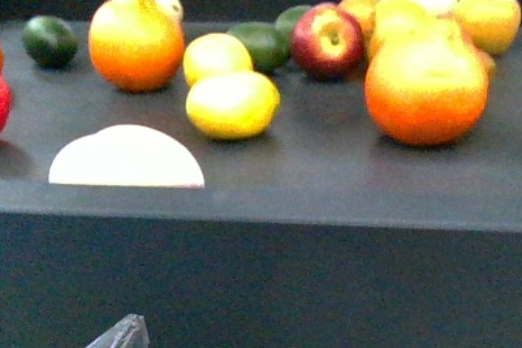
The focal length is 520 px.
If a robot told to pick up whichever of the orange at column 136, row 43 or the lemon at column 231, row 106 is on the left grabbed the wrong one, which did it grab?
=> the lemon
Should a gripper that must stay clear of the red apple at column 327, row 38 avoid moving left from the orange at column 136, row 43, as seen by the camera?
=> no
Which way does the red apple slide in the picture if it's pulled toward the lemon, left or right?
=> left
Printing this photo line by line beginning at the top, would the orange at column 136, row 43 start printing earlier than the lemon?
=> yes
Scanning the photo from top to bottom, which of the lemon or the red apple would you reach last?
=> the lemon
